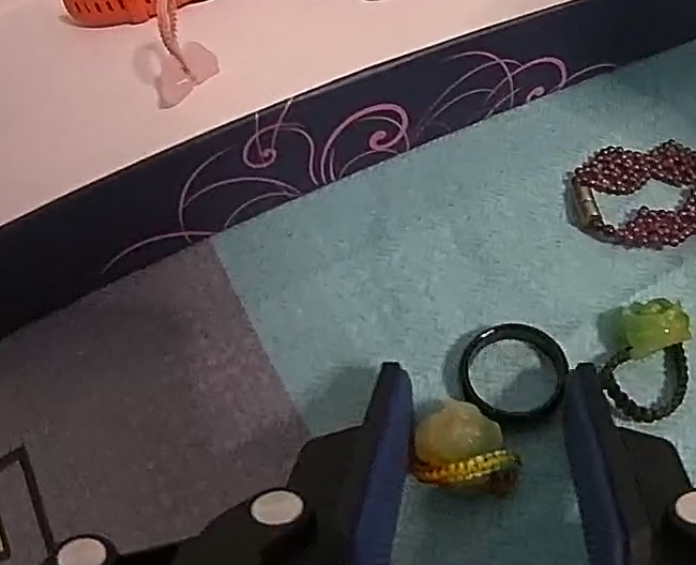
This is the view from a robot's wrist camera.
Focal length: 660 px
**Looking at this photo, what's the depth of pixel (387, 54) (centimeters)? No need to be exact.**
around 19 centimeters

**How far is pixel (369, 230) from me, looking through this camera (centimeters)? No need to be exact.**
around 16 centimeters

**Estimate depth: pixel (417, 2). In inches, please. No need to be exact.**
around 8 inches

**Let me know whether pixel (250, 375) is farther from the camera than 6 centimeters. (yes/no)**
yes

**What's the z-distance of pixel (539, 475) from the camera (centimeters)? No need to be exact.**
around 12 centimeters

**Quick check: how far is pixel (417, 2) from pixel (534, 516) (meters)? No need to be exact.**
around 0.17 meters

